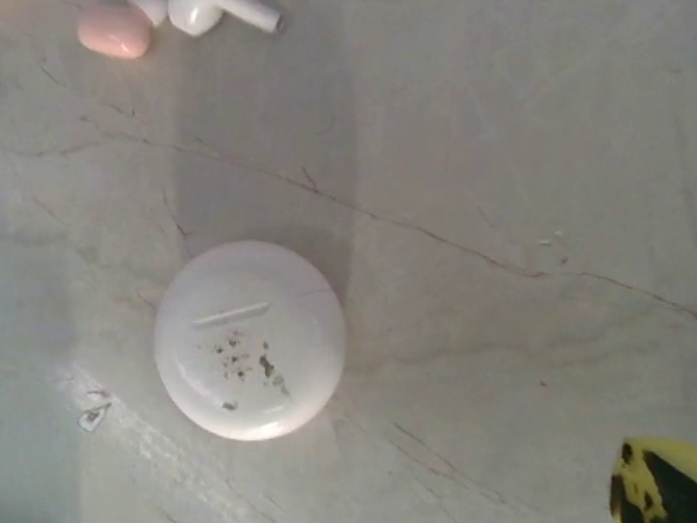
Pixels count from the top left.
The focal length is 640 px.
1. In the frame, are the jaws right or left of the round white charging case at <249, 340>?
Right
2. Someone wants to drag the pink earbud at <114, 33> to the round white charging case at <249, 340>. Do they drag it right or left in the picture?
Right
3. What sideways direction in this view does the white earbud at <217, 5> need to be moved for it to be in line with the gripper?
Right
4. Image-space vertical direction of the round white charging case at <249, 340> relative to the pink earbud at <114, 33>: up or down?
Down
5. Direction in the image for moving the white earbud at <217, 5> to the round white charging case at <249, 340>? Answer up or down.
Down
